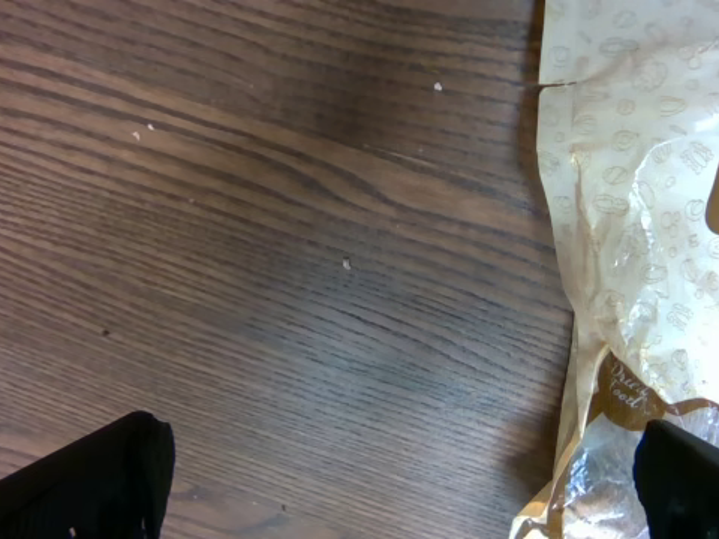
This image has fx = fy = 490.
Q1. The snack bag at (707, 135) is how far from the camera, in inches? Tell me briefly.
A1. Roughly 4.4 inches.

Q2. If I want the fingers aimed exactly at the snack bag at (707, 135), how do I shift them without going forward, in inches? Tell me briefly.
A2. Just 2.9 inches to the right and 2.0 inches up.

